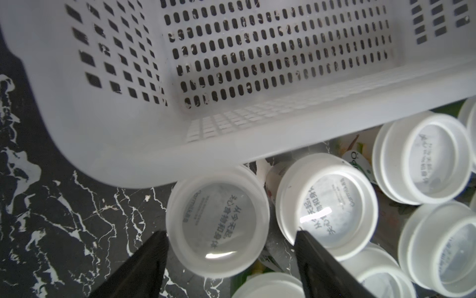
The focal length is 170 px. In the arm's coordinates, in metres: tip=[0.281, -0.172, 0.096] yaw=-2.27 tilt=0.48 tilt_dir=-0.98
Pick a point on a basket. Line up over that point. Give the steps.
Basket: pixel (176, 89)
Where the gripper would land: (229, 224)
Gap right in the image: about -0.045 m
Gap up in the image: about 0.102 m
Image right, in the arm's axes = (cos(yaw), sin(yaw)) = (cos(-2.27), sin(-2.27)) = (-0.644, -0.765)
Image up, in the arm's axes = (-sin(yaw), cos(yaw)) = (0.765, -0.644)
Move = gap right * image right + gap up * image up = -0.045 * (-0.644, -0.765) + 0.102 * (0.765, -0.644) = (0.107, -0.031) m
New position = tip + move = (0.281, -0.172) + (0.107, -0.031) = (0.388, -0.203) m
Distance to move = sqrt(0.107^2 + (-0.031)^2) = 0.111 m
Lined up before the move (within 0.02 m)? 0.111 >= 0.02, so no
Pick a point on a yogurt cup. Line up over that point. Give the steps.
Yogurt cup: pixel (217, 215)
Where the gripper would land: (229, 224)
Gap right in the image: about -0.007 m
Gap up in the image: about 0.006 m
Image right, in the arm's axes = (cos(yaw), sin(yaw)) = (cos(-2.27), sin(-2.27)) = (-0.644, -0.765)
Image up, in the arm's axes = (-sin(yaw), cos(yaw)) = (0.765, -0.644)
Move = gap right * image right + gap up * image up = -0.007 * (-0.644, -0.765) + 0.006 * (0.765, -0.644) = (0.009, 0.001) m
New position = tip + move = (0.281, -0.172) + (0.009, 0.001) = (0.290, -0.171) m
Distance to move = sqrt(0.009^2 + 0.001^2) = 0.009 m
Lined up before the move (within 0.02 m)? 0.009 < 0.02, so yes
